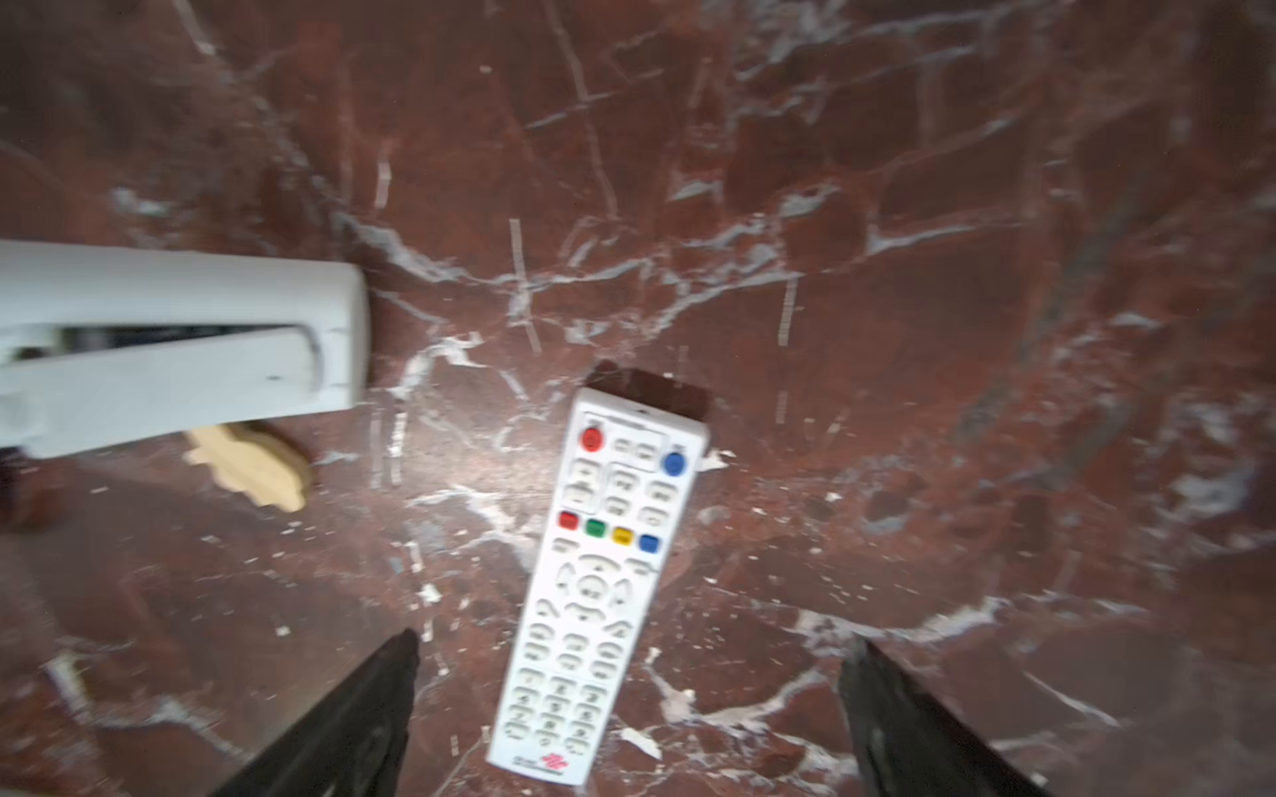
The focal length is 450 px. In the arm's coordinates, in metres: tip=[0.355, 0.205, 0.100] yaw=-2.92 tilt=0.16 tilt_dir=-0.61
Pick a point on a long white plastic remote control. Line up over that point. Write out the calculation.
Long white plastic remote control: at (631, 449)
Going straight down, the gripper lands at: (639, 478)
Error right in the picture ≈ -0.003 m
Error up in the picture ≈ 0.010 m
Picture right, in the arm's axes = (cos(yaw), sin(yaw)) = (cos(-2.92), sin(-2.92)) = (-0.976, -0.220)
Picture up, in the arm's axes = (-sin(yaw), cos(yaw)) = (0.220, -0.976)
Move = error right × picture right + error up × picture up = -0.003 × (-0.976, -0.220) + 0.010 × (0.220, -0.976) = (0.005, -0.009) m
Target = tip + move = (0.355, 0.205) + (0.005, -0.009) = (0.360, 0.196) m
Length of the move = √(0.005² + (-0.009)²) = 0.010 m
Already lined up (within 0.02 m)? 0.010 < 0.02, so yes
